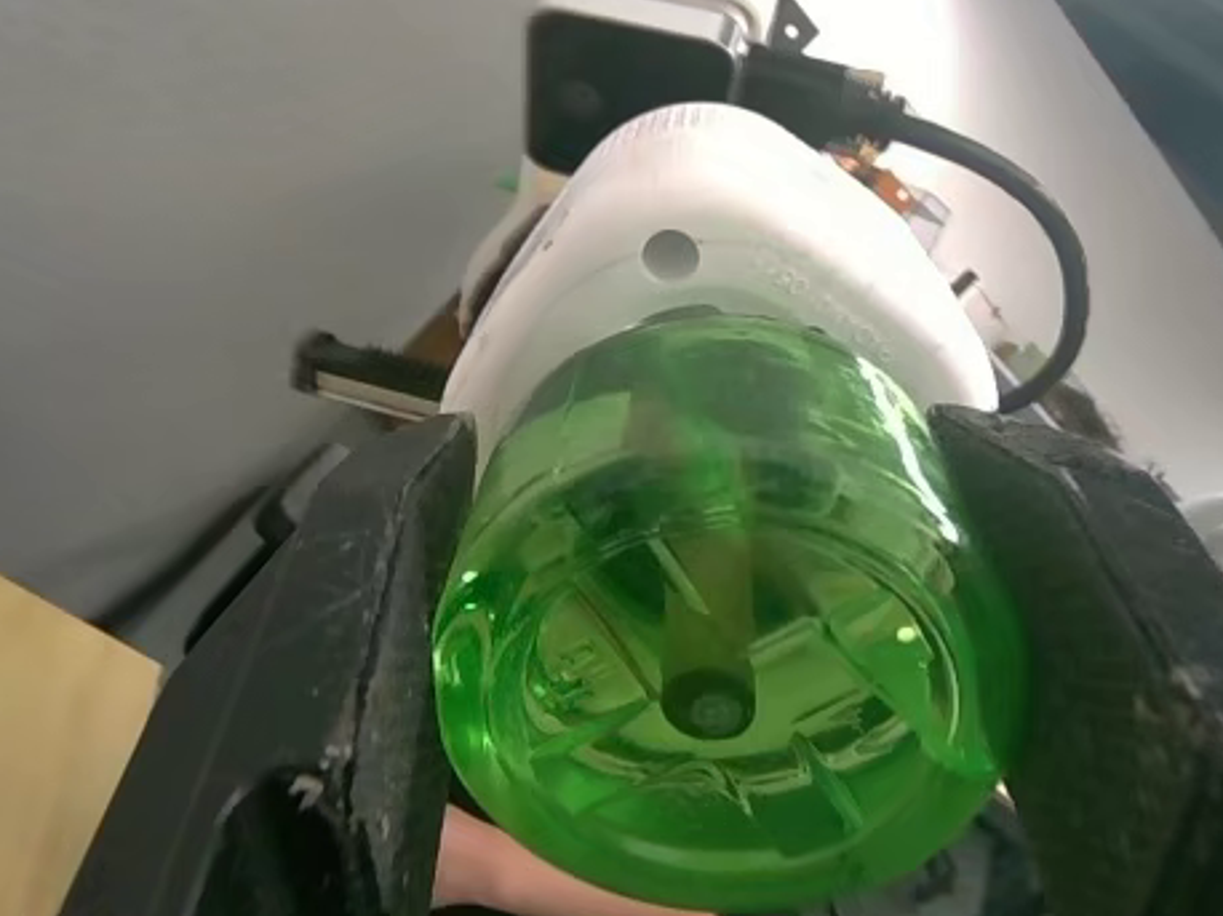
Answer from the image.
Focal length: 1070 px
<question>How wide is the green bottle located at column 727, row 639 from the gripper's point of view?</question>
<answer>Maybe 4.4 cm.</answer>
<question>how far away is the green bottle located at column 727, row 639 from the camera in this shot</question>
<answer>Maybe 8.1 cm.</answer>
